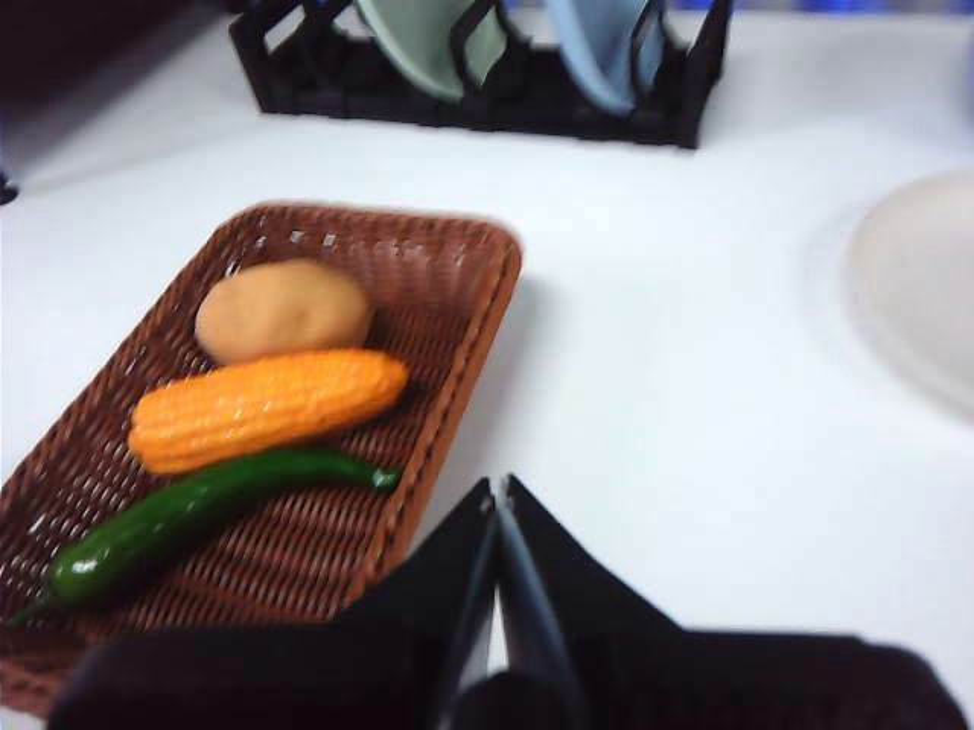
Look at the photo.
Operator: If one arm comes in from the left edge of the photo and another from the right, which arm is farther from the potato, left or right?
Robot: right
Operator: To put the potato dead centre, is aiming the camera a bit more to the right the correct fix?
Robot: no
